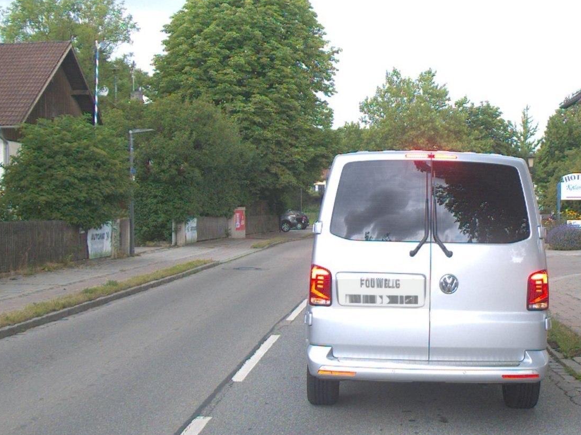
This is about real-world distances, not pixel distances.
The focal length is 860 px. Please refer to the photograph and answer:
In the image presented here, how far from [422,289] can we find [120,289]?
34.5 ft

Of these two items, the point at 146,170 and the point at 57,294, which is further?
the point at 146,170

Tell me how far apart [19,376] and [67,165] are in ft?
47.9

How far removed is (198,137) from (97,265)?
11.9 metres

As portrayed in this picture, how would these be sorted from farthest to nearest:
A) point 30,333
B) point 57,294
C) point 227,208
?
point 227,208
point 57,294
point 30,333

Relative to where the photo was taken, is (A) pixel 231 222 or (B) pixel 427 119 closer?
(A) pixel 231 222

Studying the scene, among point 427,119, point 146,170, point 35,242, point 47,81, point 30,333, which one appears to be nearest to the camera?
point 30,333

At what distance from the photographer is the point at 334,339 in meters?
6.08

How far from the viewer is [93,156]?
22483mm

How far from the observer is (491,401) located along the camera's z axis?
6782 mm

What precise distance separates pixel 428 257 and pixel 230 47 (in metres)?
42.1

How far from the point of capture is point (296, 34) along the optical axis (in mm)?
49404

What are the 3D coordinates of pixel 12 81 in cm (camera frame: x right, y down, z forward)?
(-1226, -578, 3963)

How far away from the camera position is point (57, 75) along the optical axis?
42.7m

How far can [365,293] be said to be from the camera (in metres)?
6.05

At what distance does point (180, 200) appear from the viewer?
1363 inches

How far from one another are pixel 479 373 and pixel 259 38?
4263 cm

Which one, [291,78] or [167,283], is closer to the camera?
[167,283]

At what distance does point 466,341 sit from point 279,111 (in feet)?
136

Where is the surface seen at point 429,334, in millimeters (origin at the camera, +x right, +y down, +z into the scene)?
(973, 788, 5965)

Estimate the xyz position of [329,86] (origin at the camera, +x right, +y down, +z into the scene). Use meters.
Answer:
(2.33, -7.45, 50.94)

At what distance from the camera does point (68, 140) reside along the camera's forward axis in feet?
74.1

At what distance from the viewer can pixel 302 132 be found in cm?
4751
